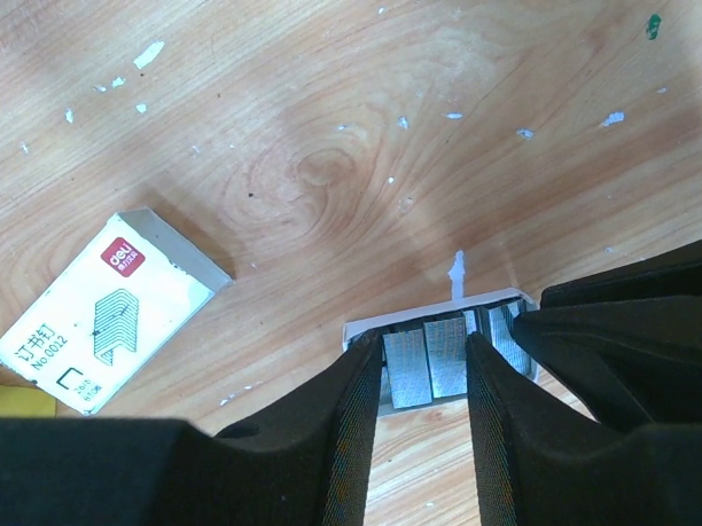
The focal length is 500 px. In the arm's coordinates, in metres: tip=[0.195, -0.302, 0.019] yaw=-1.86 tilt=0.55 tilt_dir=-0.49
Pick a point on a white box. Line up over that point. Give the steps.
White box: at (140, 280)
Where the gripper would land: (421, 341)
Gap right in the picture ≈ -0.075 m
Gap up in the picture ≈ 0.024 m
Picture right, in the arm's axes = (cos(yaw), sin(yaw)) = (cos(-1.86), sin(-1.86)) = (-0.285, -0.958)
Picture up, in the arm's axes = (-sin(yaw), cos(yaw)) = (0.958, -0.285)
Move = gap right * picture right + gap up * picture up = -0.075 * (-0.285, -0.958) + 0.024 * (0.958, -0.285) = (0.044, 0.065) m
Target = tip + move = (0.195, -0.302) + (0.044, 0.065) = (0.239, -0.237) m
Length of the move = sqrt(0.044^2 + 0.065^2) = 0.078 m
Lined up to begin with (within 0.02 m)? 0.078 >= 0.02, so no
